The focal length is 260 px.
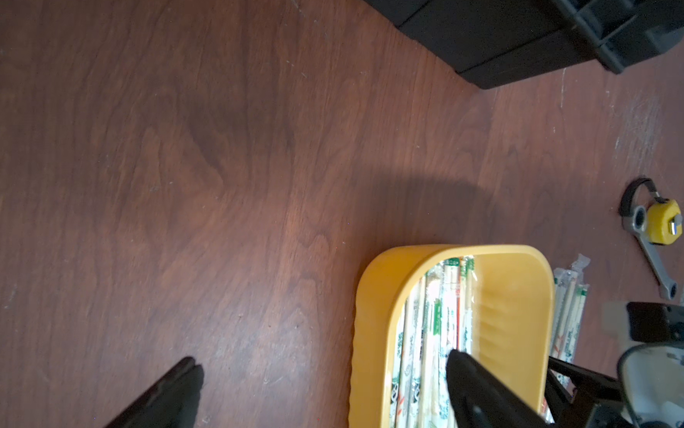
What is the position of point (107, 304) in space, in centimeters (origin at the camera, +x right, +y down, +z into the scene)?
(-13.9, 5.0, 14.6)

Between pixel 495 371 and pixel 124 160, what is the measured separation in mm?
345

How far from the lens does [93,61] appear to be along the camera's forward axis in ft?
0.436

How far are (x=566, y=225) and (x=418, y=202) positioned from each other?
23.3 cm

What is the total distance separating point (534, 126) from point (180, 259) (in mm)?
358

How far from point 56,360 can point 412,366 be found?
0.824ft

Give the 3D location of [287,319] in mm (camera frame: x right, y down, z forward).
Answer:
(-42, 75, 195)

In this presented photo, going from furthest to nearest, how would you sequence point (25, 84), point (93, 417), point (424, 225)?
point (424, 225)
point (93, 417)
point (25, 84)

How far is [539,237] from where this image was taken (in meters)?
0.316

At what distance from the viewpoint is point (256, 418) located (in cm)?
19.3

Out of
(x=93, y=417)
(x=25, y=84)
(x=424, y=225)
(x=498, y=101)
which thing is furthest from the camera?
(x=498, y=101)

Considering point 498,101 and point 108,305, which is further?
point 498,101

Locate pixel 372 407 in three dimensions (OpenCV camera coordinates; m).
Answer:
(0.020, 0.122, 0.178)

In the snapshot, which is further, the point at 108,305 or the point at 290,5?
the point at 290,5

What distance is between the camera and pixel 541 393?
23.5cm

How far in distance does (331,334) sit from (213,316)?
0.300 feet

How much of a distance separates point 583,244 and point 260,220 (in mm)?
412

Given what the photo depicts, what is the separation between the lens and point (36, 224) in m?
0.129

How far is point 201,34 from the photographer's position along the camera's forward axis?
153mm

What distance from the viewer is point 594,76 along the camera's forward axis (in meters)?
0.329

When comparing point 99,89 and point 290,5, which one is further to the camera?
point 290,5

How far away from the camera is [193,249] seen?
0.163m

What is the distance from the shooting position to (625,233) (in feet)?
1.308
